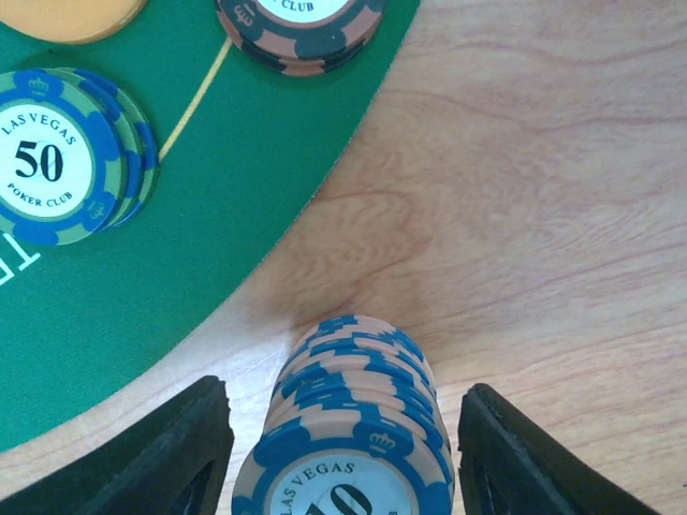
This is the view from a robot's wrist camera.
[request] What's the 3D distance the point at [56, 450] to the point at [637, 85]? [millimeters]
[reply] 193 millimeters
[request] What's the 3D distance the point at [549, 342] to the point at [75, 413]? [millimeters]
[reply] 140 millimeters
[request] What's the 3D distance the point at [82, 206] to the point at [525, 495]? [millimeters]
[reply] 108 millimeters
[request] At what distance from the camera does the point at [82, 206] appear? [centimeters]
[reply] 9.9 centimeters
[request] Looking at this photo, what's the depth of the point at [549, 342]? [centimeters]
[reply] 11.7 centimeters
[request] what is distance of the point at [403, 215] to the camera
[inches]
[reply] 4.3 inches
